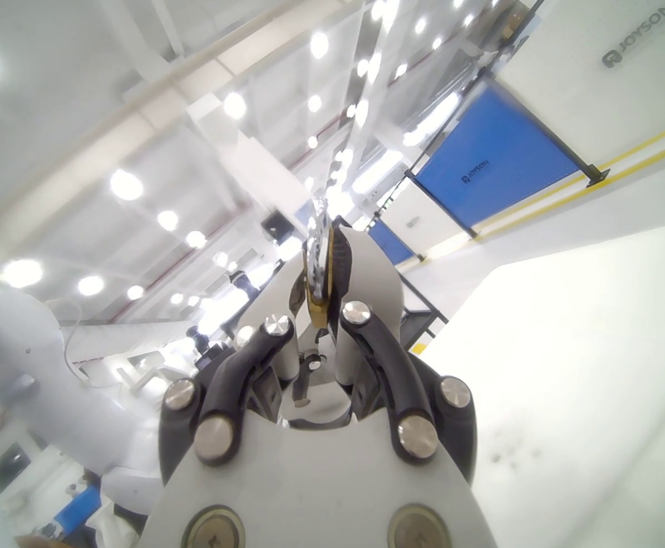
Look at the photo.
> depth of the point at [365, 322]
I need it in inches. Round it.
3 in.
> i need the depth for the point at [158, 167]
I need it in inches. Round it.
About 124 in from the camera.
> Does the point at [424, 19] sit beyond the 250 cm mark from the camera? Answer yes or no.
Yes.
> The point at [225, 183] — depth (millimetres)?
That's 4258 mm.
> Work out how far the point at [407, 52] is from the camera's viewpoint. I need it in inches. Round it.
Approximately 165 in.
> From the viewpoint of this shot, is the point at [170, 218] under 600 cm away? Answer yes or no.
Yes.
